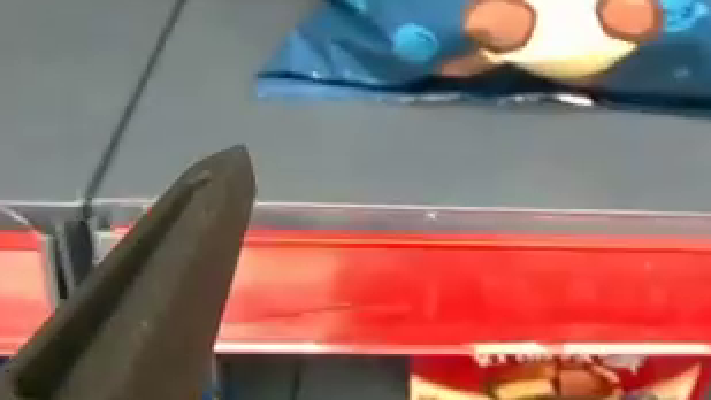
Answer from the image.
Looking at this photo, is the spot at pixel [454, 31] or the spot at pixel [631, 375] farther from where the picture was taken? the spot at pixel [631, 375]
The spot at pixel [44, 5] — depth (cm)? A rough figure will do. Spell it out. thirty-four centimetres
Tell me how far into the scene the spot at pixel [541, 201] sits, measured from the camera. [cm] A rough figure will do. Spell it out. twenty-four centimetres
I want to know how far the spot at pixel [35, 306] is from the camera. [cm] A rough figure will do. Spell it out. twenty-six centimetres
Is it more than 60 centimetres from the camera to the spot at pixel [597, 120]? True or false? false
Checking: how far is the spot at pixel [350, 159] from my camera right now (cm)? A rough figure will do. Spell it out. twenty-six centimetres
